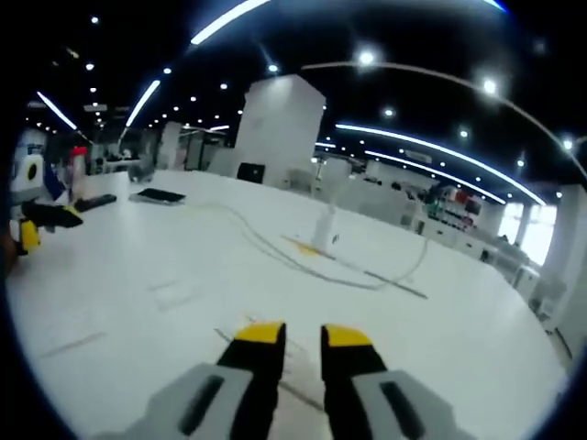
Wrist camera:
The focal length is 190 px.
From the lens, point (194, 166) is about 4.60m away.
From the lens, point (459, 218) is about 3.64m away.
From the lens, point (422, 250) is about 0.53m away.
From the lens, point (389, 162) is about 4.56m away.
